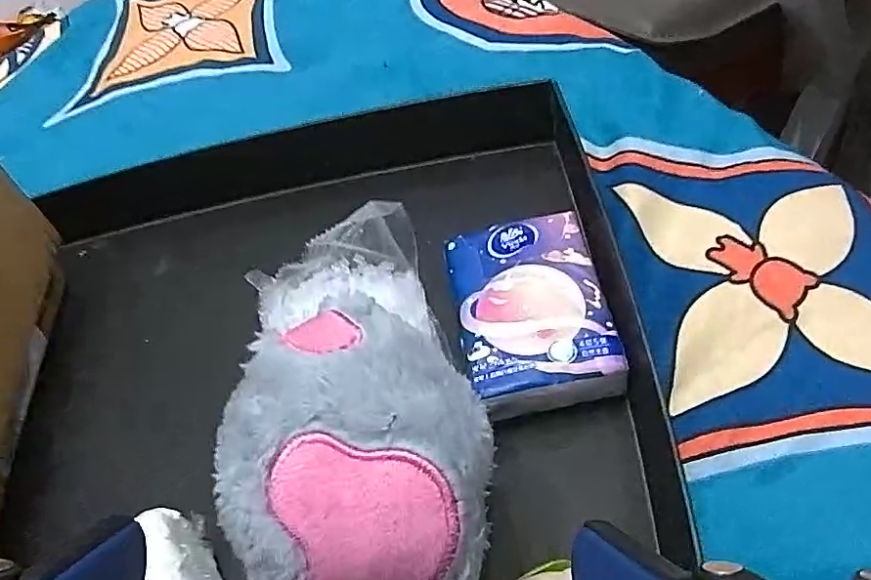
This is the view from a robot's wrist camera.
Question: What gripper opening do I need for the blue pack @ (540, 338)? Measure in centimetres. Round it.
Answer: Around 5 centimetres

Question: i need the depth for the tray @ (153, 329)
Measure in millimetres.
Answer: Around 306 millimetres

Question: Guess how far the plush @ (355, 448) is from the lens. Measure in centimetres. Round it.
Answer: Around 16 centimetres

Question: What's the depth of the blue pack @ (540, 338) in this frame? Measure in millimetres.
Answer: Around 230 millimetres

